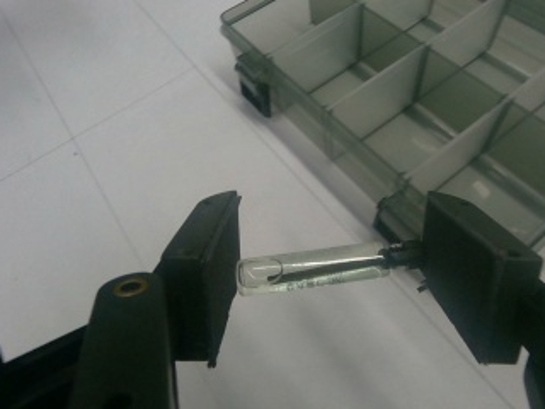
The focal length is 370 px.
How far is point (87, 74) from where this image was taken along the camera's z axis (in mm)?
272

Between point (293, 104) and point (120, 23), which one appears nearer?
point (293, 104)

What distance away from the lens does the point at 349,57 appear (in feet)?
0.74

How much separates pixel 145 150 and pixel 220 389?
0.14 m

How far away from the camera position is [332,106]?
168mm

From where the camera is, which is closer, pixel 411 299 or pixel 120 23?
pixel 411 299

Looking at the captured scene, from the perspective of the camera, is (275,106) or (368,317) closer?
(368,317)

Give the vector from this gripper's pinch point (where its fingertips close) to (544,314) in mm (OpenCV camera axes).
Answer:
(29, 12, -53)

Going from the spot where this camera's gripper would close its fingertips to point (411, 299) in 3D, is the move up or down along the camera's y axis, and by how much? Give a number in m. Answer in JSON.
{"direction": "down", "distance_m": 0.036}

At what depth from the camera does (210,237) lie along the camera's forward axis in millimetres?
74

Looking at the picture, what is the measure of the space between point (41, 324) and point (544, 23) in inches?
11.78

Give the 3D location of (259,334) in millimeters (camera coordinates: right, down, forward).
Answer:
(-6, 59, 167)

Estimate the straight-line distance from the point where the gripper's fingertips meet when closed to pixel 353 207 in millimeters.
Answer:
81

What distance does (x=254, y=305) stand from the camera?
0.571 feet

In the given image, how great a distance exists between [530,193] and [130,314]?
0.19 m

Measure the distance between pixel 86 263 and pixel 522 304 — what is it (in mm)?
198

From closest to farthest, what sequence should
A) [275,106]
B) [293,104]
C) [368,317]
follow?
[368,317] → [293,104] → [275,106]

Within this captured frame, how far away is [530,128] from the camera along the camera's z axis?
0.504ft

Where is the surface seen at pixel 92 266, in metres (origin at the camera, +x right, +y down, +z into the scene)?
(-0.093, 0.032, 0.199)

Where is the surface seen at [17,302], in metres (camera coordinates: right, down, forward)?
(-0.129, 0.050, 0.196)

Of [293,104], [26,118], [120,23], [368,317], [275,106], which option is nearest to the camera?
[368,317]

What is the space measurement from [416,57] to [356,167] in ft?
0.21

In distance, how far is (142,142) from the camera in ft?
0.77

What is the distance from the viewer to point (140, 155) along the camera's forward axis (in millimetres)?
229

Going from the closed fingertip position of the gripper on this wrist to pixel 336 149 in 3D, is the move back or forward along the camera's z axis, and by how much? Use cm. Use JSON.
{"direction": "forward", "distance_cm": 7.2}

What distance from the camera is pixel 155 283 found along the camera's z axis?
6.7 cm

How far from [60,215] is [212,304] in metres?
0.18
